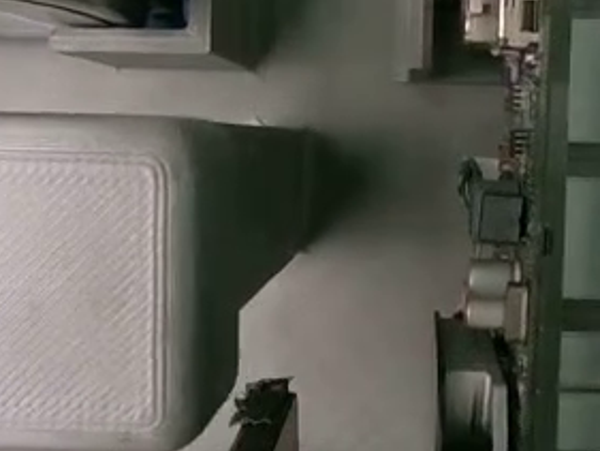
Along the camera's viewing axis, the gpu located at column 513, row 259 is 5.2 in out.
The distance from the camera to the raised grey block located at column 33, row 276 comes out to 2.8 in.
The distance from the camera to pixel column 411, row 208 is 8.2 in.
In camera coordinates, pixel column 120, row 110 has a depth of 8.4 in.
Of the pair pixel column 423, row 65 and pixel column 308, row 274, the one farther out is pixel column 308, row 274.
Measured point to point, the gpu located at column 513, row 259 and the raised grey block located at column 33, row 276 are 3.2 in apart.
